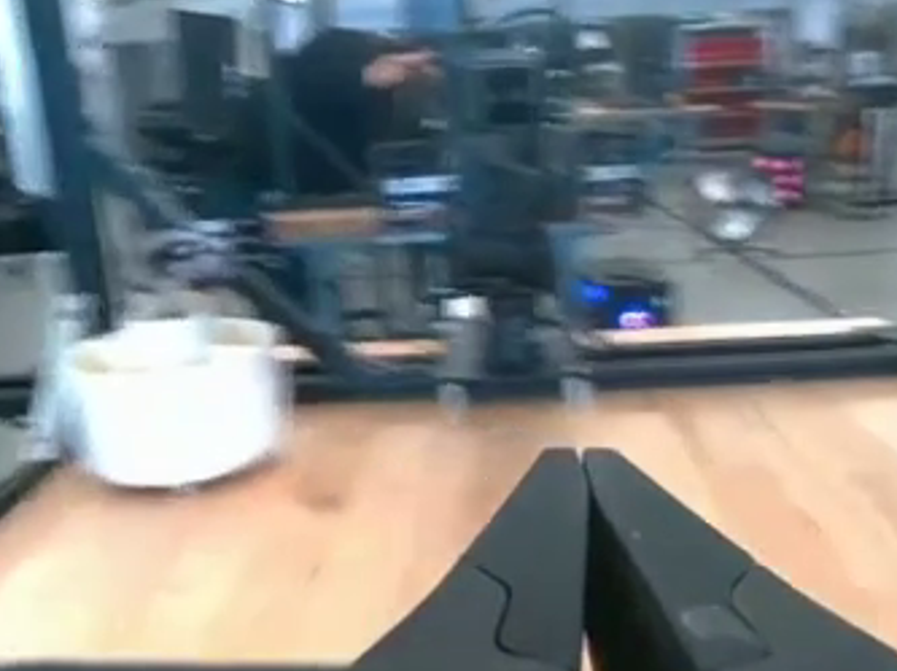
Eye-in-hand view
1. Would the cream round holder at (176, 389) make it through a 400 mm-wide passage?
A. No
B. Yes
B
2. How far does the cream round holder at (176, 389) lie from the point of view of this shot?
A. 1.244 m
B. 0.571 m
B
